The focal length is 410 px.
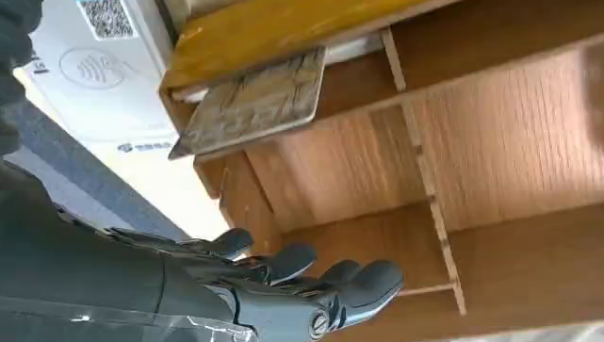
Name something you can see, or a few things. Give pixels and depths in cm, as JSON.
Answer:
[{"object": "white card sensor", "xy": [88, 66], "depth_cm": 21.8}, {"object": "tan patterned card", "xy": [250, 103], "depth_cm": 14.8}]

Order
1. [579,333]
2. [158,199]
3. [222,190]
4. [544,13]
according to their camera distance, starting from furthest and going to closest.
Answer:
[579,333] → [158,199] → [222,190] → [544,13]

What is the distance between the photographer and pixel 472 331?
21.5 centimetres

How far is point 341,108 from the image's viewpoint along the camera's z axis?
173 mm

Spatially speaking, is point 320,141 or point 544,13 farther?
point 320,141

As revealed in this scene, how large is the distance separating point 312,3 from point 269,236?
139mm

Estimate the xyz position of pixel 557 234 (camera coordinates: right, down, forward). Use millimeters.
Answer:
(141, 35, 227)

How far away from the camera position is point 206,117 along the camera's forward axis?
15.3cm

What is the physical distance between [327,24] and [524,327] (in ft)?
0.579

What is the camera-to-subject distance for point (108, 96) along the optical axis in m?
0.234

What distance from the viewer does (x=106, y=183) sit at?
1.628 metres

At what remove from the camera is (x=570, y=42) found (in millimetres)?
146

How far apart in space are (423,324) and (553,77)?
14.5 centimetres

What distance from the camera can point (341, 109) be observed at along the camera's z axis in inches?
6.79

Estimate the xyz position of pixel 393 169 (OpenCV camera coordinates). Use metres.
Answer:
(0.052, -0.001, 0.236)

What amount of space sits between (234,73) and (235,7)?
0.058 m

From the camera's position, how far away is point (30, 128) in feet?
4.714

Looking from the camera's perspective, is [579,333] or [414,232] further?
[579,333]
